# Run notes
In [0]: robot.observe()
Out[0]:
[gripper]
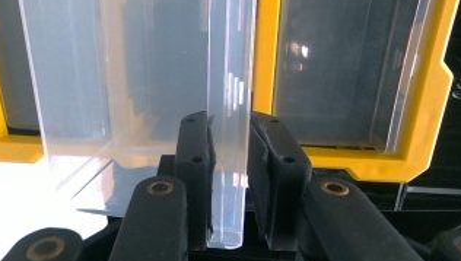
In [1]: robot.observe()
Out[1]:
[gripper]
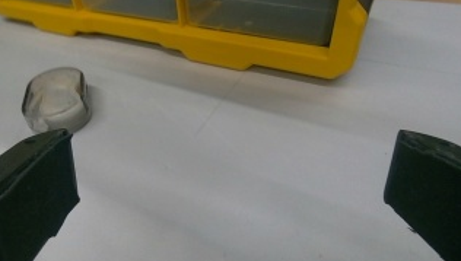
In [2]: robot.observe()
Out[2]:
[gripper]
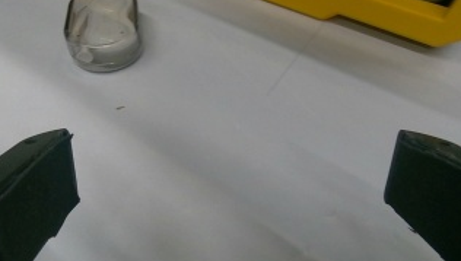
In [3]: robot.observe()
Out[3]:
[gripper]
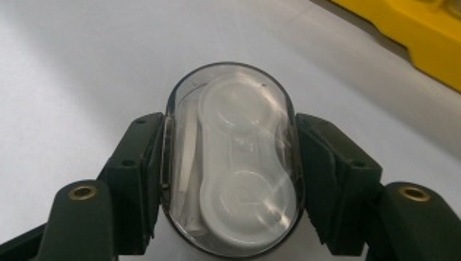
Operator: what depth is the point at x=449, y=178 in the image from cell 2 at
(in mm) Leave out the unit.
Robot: 76
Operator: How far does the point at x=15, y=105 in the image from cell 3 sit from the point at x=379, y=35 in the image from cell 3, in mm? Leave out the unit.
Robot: 197
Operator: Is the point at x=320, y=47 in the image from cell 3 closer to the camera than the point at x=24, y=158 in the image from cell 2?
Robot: no
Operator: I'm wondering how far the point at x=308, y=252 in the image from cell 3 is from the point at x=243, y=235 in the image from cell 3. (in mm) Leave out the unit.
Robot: 56
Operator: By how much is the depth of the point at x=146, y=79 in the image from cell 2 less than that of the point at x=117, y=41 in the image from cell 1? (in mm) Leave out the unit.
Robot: 132
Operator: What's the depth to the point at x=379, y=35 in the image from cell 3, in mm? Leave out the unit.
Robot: 190
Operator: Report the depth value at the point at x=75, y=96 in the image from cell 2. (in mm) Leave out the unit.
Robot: 156
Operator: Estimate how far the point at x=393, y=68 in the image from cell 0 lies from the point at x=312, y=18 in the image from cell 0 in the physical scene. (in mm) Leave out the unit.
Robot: 58
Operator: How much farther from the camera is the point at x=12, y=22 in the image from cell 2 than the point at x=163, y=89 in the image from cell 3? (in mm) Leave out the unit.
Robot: 38
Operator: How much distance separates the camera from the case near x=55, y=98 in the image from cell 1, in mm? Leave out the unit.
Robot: 200
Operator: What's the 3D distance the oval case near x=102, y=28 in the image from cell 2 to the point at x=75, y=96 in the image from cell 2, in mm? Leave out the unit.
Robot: 40
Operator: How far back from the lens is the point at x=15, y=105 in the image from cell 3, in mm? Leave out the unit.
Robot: 138
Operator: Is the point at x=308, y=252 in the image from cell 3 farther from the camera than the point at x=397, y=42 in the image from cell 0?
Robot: no
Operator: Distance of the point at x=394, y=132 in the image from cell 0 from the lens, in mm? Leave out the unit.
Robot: 207
